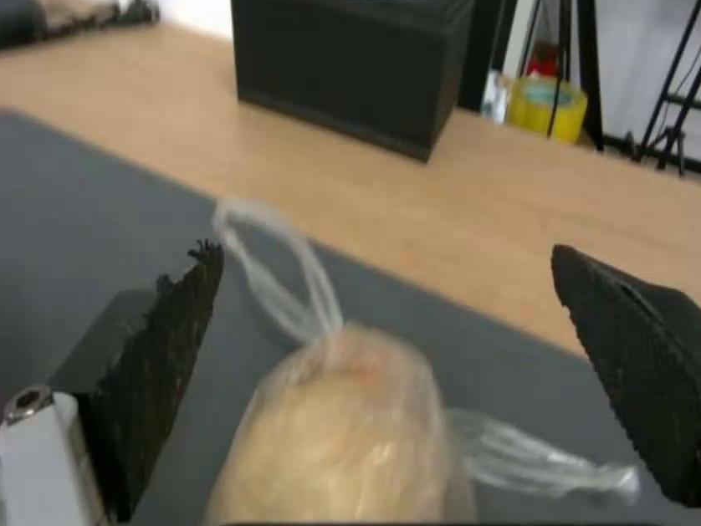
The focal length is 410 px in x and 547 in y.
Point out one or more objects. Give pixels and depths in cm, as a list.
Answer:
- bag (344, 442): 12.2 cm

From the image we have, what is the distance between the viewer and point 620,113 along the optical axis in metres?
2.30

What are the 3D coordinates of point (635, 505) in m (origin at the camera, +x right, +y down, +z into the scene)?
(0.125, 0.080, 0.174)

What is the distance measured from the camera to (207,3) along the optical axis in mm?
540

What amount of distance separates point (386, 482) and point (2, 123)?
0.41m

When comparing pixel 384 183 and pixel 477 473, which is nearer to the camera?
pixel 477 473

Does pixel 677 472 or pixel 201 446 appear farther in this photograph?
pixel 201 446

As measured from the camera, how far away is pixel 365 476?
0.12 meters

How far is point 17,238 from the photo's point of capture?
0.857 ft

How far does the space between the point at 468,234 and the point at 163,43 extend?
0.43 metres

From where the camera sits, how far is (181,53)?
0.49 m

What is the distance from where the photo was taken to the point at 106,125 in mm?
366

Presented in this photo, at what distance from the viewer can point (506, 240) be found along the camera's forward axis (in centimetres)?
29.5

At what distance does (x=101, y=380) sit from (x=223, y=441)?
4.72 inches

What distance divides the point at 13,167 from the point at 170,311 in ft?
1.01

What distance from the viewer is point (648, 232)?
1.031ft

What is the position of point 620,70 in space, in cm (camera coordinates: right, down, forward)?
(151.3, -80.9, 222.1)

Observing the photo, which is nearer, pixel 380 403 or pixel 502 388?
pixel 380 403
